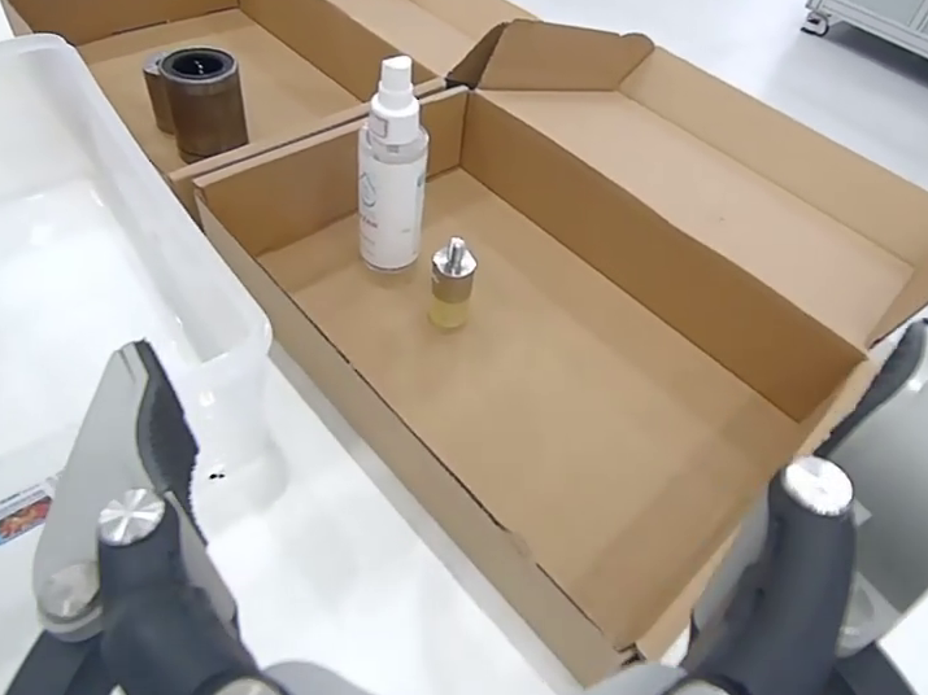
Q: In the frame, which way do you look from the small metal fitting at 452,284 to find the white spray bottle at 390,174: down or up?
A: Up
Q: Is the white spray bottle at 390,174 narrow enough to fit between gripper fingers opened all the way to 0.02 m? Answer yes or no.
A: No
